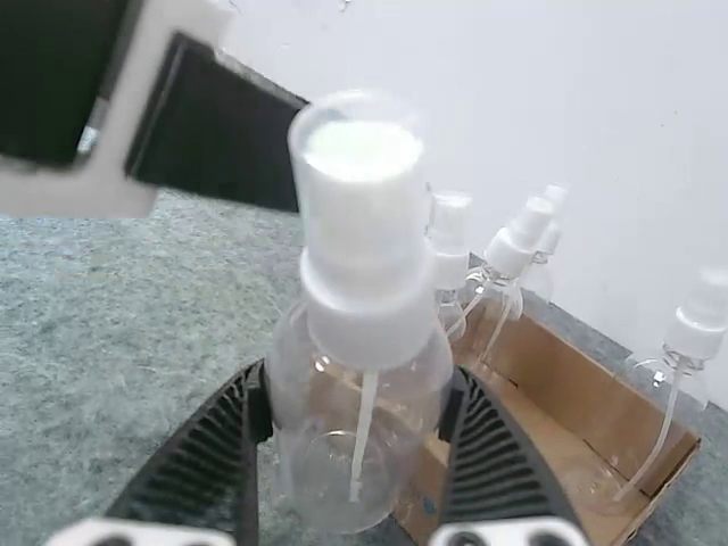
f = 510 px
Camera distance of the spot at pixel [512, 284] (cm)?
28.0

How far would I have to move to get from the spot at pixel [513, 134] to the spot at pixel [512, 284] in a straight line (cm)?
27.2

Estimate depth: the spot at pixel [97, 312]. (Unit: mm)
319

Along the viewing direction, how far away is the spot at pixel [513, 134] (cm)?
50.4

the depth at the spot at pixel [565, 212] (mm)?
485

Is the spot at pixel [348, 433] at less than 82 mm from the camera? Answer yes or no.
No

